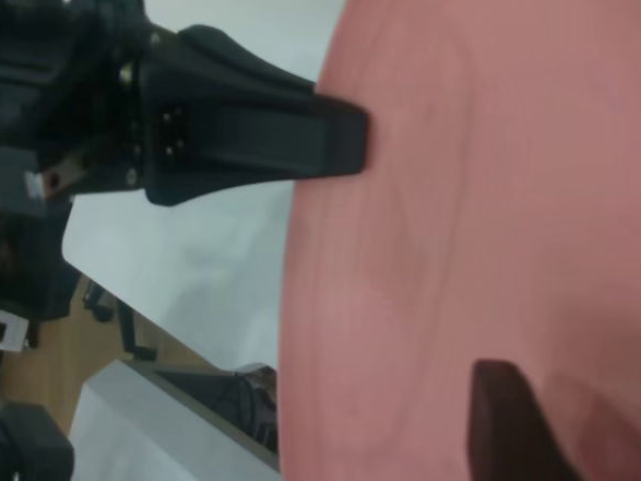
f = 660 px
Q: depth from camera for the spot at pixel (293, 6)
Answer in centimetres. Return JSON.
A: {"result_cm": 52.8}
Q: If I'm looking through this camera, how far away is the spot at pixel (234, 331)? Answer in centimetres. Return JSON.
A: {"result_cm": 50.8}
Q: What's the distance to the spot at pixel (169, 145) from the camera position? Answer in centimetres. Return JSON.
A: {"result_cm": 22.4}
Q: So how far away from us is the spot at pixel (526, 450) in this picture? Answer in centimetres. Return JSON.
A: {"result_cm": 9.3}
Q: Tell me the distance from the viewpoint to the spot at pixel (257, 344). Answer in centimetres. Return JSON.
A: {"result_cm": 48.4}
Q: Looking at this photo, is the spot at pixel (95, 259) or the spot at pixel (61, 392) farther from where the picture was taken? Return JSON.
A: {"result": "spot at pixel (61, 392)"}
